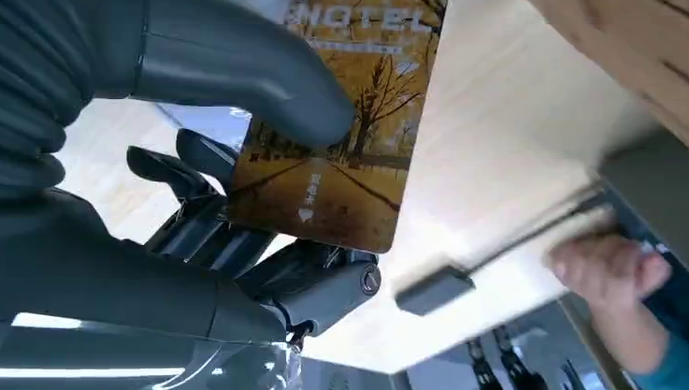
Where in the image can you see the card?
(353,135)

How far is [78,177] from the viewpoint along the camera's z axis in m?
0.19

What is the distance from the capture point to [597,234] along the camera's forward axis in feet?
1.37

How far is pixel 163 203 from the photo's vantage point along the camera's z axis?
8.60 inches

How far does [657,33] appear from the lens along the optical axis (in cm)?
10.4

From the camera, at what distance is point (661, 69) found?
0.374 ft
